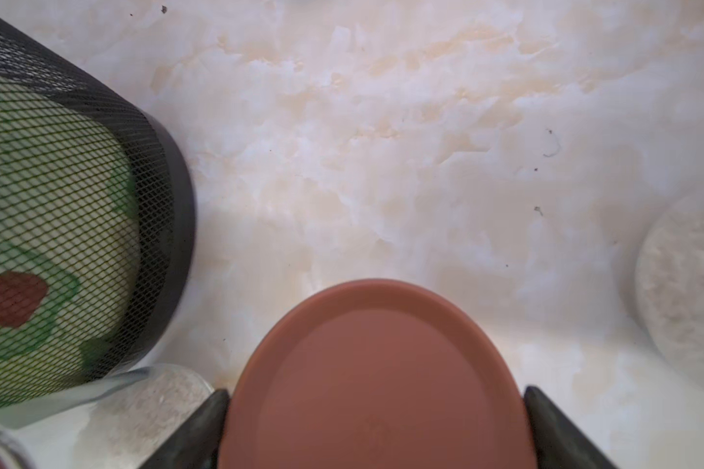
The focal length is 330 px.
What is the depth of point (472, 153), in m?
0.174
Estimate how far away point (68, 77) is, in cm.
16.6
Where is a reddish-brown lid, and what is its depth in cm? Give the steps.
Pixel: (379, 430)
Opposite edges: (230, 405), (523, 405)
Span in the image = 523 − 230 = 293 px
Physical span ≈ 7.6 cm
Distance = focal length × physical span / span in the image = 330 × 7.6 / 293 = 8.6 cm
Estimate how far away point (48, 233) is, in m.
0.143
